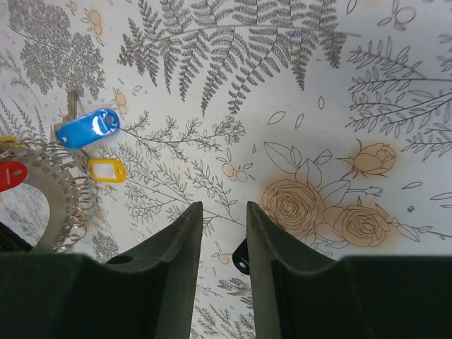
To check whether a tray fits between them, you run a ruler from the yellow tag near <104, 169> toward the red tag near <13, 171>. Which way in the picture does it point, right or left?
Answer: left
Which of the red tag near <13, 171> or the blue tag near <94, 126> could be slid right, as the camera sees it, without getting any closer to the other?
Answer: the blue tag
